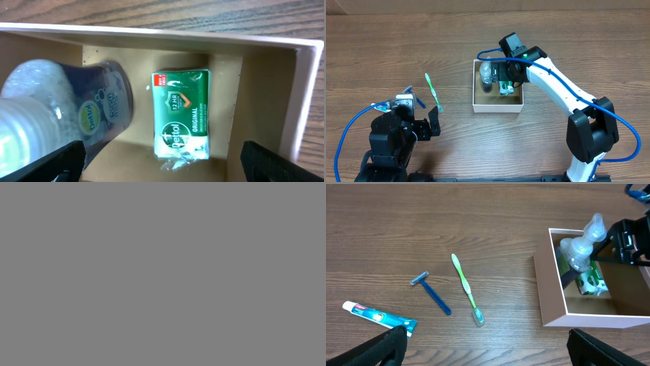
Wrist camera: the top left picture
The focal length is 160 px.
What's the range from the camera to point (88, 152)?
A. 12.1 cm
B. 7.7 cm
A
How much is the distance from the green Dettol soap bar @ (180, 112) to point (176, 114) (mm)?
4 mm
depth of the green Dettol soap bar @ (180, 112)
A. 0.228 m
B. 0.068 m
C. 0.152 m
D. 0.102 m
C
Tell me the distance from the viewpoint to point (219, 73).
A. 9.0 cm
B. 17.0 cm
B
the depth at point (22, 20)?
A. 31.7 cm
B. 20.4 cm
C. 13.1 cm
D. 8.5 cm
B
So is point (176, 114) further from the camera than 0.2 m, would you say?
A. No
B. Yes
A
